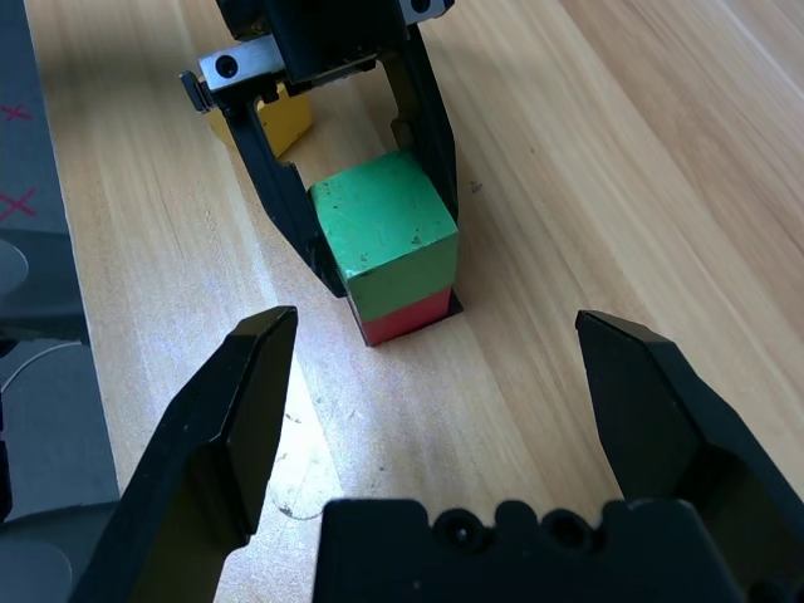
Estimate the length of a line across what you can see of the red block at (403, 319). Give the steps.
Real span ≈ 4.2 cm
Endpoints: (364, 336), (449, 301)
Span in the image = √((449 - 364)² + (336 - 301)²) = 92 px
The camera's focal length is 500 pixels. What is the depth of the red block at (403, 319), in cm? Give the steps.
Distance from the camera = focal length × real span / span in the image = 500 × 4.2 / 92 = 22.8 cm
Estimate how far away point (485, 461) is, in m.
0.22
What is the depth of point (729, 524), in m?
0.08
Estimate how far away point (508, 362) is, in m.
0.23
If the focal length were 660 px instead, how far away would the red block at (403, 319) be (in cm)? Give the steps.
Distance from the camera = focal length × real span / span in the image = 660 × 4.2 / 92 = 30.1 cm
